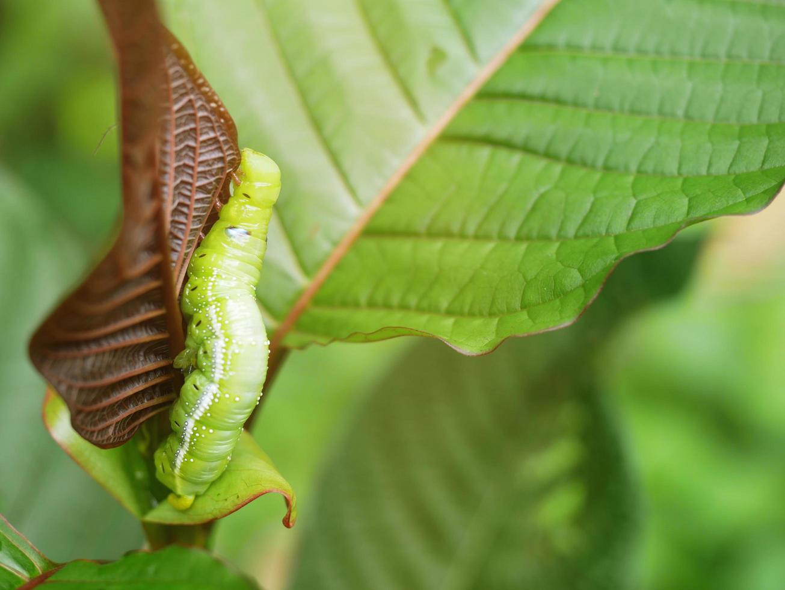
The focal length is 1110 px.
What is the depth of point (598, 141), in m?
0.21
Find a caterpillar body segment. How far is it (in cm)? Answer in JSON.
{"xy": [221, 338], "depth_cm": 18.9}
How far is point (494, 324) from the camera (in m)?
0.19
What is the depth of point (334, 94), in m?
0.22
